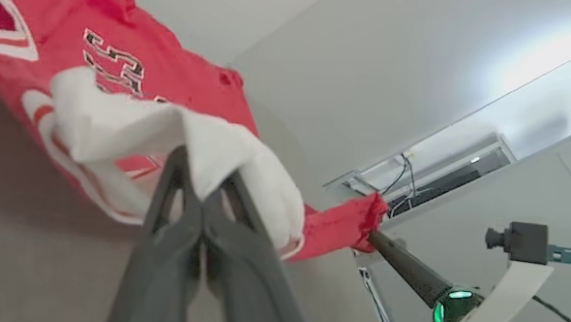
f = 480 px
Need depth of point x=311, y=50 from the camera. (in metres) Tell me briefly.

Point x=311, y=50 sits 0.888 metres from the camera.

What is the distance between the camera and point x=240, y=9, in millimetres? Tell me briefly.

Relative to the camera, point x=240, y=9 sits at a depth of 727 millimetres.

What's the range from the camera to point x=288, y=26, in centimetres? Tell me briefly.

Measured from the camera, point x=288, y=26 is 80.5 centimetres away.

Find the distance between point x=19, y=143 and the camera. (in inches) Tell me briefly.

Measured from the camera, point x=19, y=143 is 9.6 inches away.

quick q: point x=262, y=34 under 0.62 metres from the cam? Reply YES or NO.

NO

